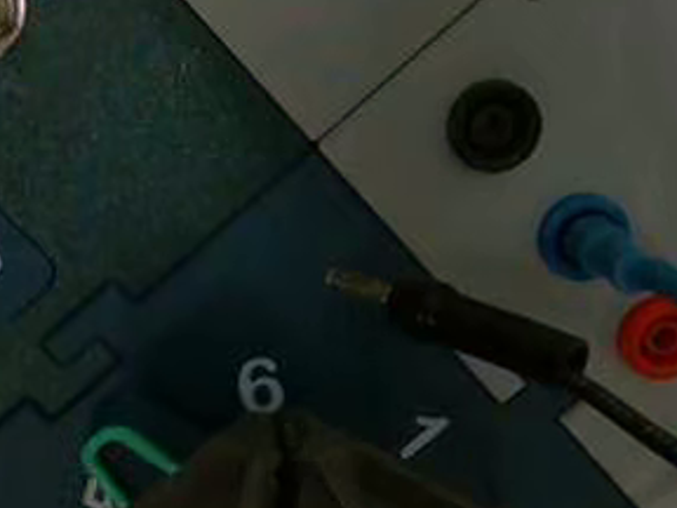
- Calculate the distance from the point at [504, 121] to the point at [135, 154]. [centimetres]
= 5.5
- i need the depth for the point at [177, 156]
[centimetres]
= 15.0
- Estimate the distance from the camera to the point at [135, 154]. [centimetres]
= 14.9
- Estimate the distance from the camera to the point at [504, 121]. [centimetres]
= 15.2
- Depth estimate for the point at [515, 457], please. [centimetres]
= 17.1
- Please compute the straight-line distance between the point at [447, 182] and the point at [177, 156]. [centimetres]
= 4.1
